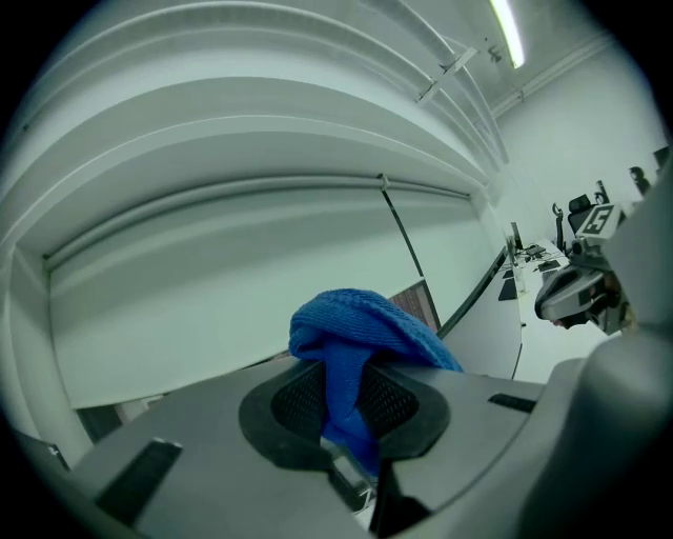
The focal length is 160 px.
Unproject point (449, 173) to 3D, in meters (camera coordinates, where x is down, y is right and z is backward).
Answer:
(-0.770, 0.885, -0.992)

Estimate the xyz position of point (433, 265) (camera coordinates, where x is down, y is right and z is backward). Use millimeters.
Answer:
(-27, 579, -875)

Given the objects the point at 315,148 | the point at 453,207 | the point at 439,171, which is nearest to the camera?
the point at 315,148

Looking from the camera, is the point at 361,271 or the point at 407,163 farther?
the point at 407,163

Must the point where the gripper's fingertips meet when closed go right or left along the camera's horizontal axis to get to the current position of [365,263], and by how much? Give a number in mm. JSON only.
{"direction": "right", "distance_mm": 108}

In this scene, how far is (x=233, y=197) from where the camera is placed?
1.650ft

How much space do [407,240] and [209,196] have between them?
0.930m

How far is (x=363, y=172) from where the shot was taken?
0.752m

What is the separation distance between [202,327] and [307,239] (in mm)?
455

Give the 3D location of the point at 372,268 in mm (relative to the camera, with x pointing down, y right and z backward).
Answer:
(-5, 150, -670)

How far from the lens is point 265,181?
530mm

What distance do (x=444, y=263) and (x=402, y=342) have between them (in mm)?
1091

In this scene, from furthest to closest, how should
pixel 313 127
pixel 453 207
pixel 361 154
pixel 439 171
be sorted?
pixel 453 207
pixel 439 171
pixel 361 154
pixel 313 127

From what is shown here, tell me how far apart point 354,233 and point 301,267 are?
0.289 metres

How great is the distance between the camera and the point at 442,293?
0.844 m

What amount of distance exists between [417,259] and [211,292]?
0.929 meters

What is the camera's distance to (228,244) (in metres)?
0.461

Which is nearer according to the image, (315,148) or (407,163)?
(315,148)

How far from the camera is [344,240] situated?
25.54 inches

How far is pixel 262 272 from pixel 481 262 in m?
1.881

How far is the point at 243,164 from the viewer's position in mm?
455

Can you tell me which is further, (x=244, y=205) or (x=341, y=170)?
(x=341, y=170)

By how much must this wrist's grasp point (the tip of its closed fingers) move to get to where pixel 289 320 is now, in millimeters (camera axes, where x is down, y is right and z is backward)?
(107, -160, -371)

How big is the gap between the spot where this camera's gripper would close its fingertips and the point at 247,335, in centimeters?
43.7

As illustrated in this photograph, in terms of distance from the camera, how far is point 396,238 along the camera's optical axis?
0.792m

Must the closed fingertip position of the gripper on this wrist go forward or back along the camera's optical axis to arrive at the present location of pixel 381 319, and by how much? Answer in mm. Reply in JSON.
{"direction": "back", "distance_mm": 27}

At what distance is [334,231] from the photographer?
25.28 inches
